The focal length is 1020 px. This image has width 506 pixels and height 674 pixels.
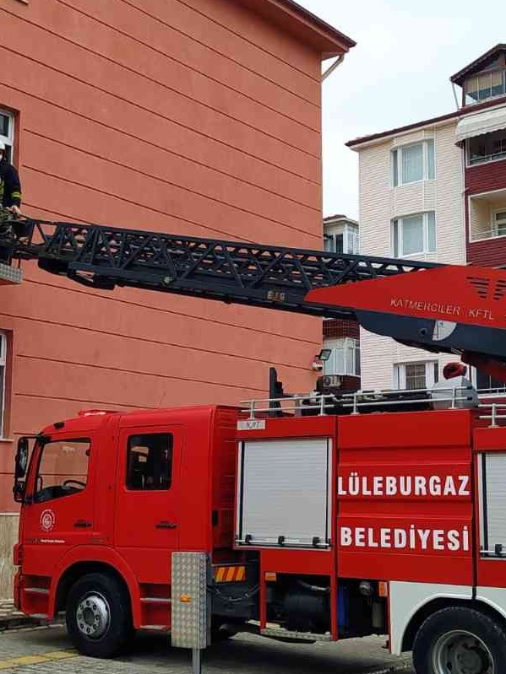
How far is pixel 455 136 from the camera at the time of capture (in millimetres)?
36759

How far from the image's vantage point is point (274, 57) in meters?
21.0

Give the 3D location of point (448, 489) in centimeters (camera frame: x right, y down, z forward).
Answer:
(153, 120, 815)

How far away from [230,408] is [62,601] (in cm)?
280

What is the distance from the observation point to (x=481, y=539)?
26.0 feet

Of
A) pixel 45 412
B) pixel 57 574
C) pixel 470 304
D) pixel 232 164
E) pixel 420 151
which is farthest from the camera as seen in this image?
pixel 420 151

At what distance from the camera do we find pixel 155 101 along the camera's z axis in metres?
17.8

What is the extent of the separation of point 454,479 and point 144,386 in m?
9.54

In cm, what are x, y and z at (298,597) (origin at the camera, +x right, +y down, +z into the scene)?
(40, 230, 905)

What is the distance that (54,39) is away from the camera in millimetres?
16132

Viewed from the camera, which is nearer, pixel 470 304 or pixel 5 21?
pixel 470 304

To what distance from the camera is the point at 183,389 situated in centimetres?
1788

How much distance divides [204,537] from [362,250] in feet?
103

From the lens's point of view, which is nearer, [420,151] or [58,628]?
[58,628]

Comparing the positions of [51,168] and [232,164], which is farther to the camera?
[232,164]

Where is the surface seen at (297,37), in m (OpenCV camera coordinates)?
(0.93, -6.31, 21.65)

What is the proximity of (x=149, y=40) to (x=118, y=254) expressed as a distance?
729 cm

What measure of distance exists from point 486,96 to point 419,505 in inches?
1252

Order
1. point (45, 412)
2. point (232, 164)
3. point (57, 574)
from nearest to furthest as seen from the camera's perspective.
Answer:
point (57, 574), point (45, 412), point (232, 164)

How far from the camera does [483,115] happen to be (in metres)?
35.4

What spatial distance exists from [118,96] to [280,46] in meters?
5.35

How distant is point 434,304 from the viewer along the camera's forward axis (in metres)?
9.20

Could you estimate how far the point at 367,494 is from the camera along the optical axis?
8625 millimetres
